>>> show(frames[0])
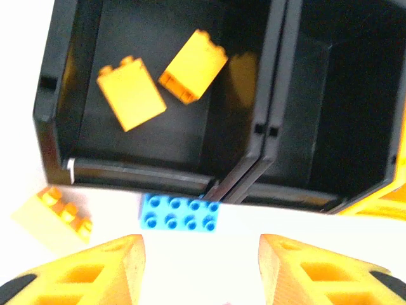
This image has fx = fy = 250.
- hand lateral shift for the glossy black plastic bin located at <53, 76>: 6.7 cm left
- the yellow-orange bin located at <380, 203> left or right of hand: right
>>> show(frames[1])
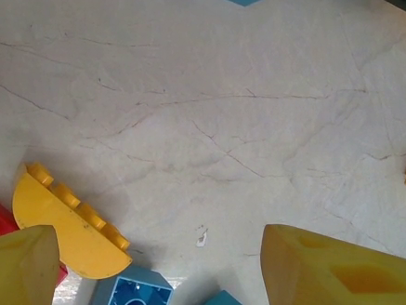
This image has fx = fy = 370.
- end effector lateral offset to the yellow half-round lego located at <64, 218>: 4.0 cm left
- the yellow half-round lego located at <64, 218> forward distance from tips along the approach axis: 5.0 cm
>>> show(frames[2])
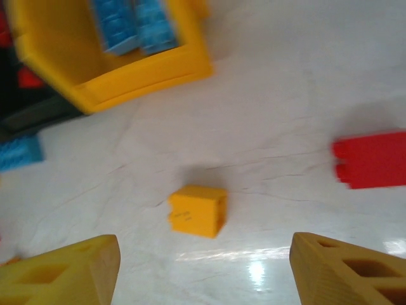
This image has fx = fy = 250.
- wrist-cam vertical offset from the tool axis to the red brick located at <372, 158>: 0.3 cm up
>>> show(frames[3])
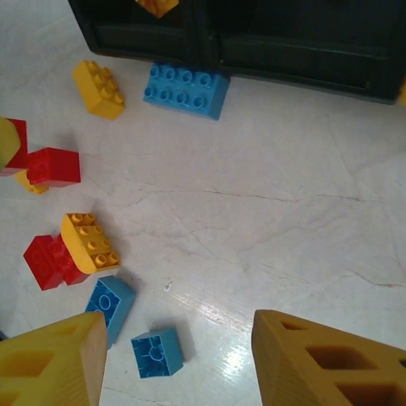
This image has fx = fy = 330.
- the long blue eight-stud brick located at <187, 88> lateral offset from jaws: 0.9 cm right
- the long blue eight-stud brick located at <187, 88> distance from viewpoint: 25.3 cm
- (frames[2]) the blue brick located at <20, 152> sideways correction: 20.8 cm left
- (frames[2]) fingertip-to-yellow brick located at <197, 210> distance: 10.1 cm
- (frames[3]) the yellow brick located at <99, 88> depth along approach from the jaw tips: 23.8 cm
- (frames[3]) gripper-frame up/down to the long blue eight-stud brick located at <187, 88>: 4.0 cm up
